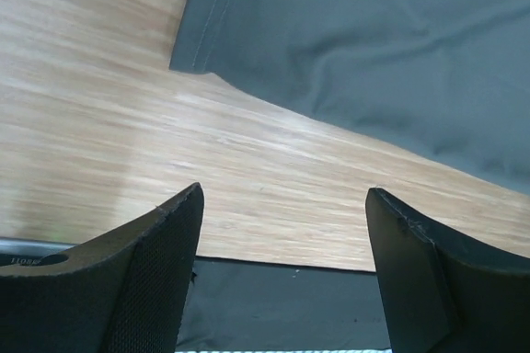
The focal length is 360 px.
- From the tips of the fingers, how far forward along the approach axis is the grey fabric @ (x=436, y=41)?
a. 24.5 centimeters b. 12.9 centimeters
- b.
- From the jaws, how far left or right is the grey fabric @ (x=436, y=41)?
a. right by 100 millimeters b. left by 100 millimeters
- a.
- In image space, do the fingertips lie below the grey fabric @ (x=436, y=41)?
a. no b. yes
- b.
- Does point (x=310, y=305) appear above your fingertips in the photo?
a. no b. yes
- a.
